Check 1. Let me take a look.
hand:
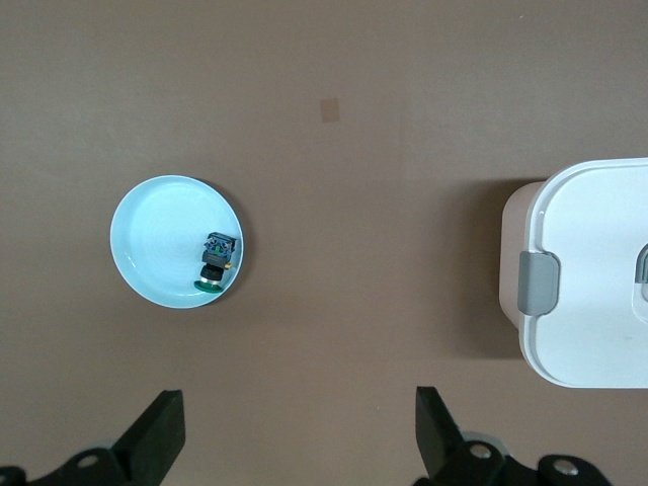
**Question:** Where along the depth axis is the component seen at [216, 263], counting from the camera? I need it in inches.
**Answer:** Around 20.7 inches.

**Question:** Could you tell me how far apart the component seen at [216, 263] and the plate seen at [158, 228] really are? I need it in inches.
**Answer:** Around 4.0 inches.

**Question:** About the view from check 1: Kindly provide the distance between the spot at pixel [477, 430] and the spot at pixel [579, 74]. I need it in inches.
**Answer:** Around 20.3 inches.

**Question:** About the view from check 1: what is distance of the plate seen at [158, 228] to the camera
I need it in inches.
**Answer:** Around 21.6 inches.

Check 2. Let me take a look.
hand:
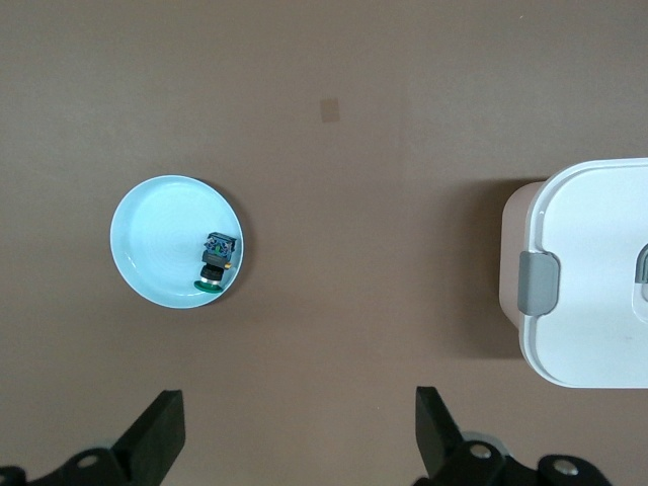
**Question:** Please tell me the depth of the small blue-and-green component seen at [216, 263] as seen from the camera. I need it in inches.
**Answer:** Around 20.7 inches.

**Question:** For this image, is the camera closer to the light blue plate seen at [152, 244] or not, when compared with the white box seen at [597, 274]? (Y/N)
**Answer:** N.

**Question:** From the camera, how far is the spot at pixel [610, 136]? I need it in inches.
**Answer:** Around 20.0 inches.

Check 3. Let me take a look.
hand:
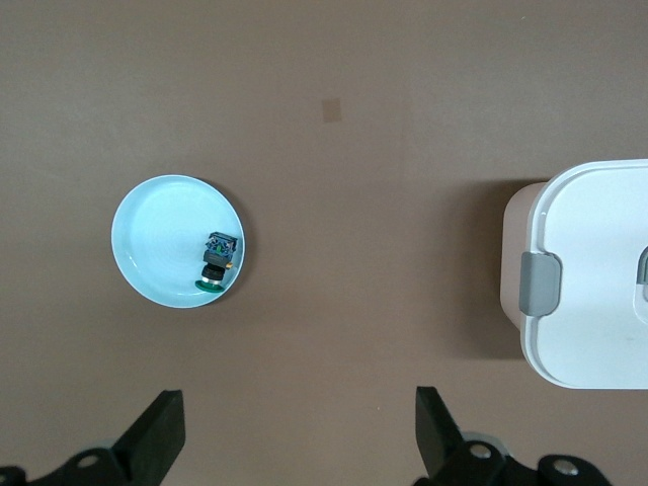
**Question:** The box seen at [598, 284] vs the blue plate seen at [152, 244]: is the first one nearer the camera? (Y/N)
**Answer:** Y.

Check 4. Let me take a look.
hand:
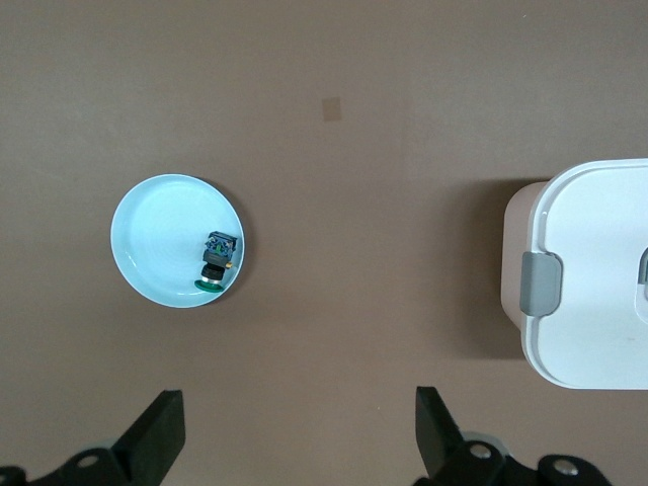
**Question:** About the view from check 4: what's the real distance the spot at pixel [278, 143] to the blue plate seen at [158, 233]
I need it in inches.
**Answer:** Around 8.3 inches.

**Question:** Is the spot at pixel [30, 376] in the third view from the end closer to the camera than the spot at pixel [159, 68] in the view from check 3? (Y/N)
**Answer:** N.

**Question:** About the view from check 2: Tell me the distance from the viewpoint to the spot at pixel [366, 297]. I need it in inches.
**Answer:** Around 22.0 inches.

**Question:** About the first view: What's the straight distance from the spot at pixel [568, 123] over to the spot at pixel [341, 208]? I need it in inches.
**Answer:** Around 12.4 inches.

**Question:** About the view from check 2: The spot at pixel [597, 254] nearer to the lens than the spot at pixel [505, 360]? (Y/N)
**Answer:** Y.

